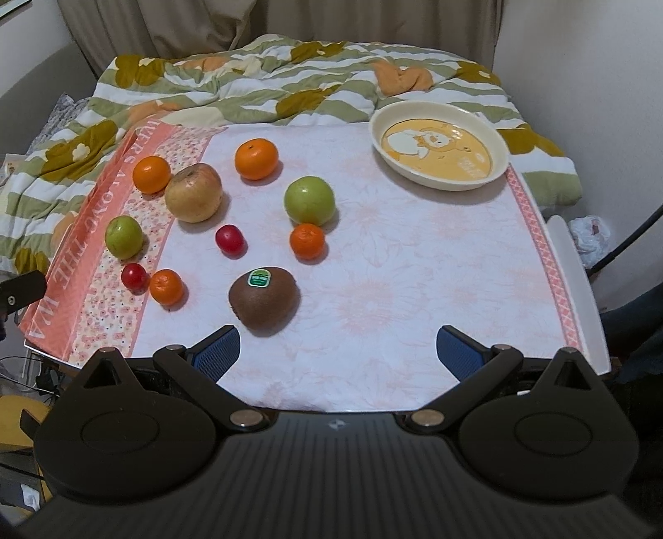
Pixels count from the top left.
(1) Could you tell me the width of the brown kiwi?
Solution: approximately 0.062 m
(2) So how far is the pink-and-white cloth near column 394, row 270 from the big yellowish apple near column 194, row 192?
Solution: approximately 0.233 m
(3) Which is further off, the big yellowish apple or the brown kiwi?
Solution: the big yellowish apple
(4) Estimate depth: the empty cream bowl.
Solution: approximately 0.417 m
